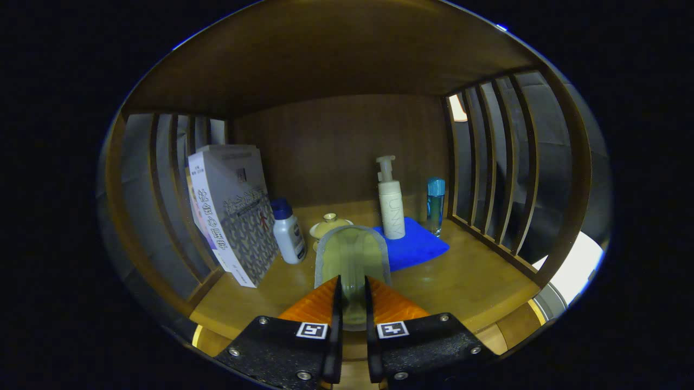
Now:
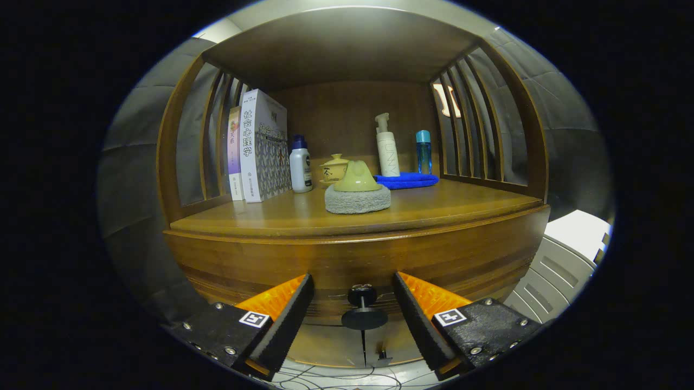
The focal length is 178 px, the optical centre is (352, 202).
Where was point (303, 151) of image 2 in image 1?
[289, 223]
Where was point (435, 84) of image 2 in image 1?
[452, 97]
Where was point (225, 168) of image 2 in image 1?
[206, 244]
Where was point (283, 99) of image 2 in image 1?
[253, 130]
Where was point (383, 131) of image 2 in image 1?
[387, 180]
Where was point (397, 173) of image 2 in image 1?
[401, 233]
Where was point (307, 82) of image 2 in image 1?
[282, 102]
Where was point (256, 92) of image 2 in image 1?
[201, 157]
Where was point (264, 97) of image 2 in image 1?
[216, 156]
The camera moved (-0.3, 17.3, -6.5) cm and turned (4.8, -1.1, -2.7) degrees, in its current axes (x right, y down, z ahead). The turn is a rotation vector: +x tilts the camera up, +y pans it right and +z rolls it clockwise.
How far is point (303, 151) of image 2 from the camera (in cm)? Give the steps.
In image 1: (289, 223)
Lens distortion: too large to triangulate
Depth by eye ≈ 33.6 cm
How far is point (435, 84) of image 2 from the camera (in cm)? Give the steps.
In image 1: (452, 97)
Lens distortion: too large to triangulate
Depth by eye ≈ 37.3 cm
